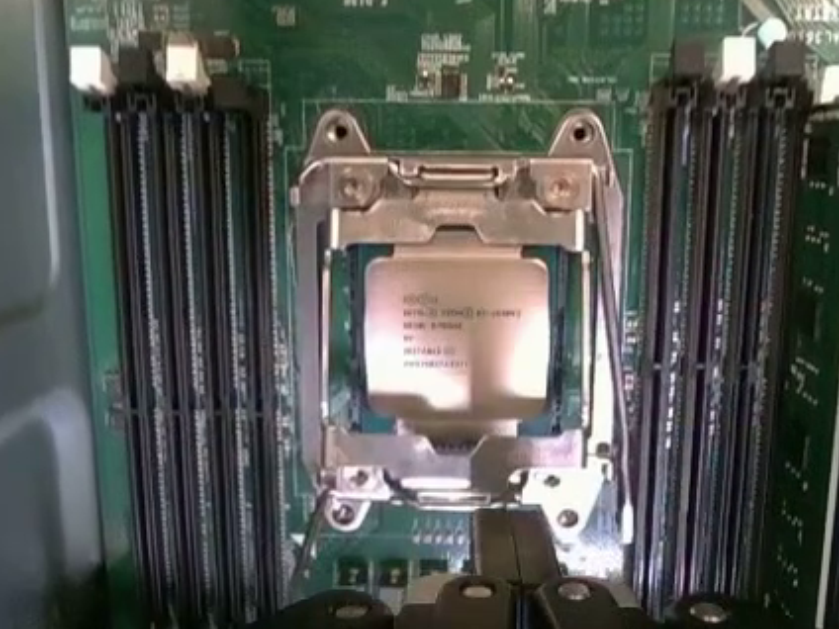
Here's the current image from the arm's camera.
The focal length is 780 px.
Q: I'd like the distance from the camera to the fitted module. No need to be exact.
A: Roughly 16 cm from the viewpoint.
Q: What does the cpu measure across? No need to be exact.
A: I'd put it at 4 cm.
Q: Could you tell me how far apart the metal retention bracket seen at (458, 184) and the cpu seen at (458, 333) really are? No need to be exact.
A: About 3 cm apart.
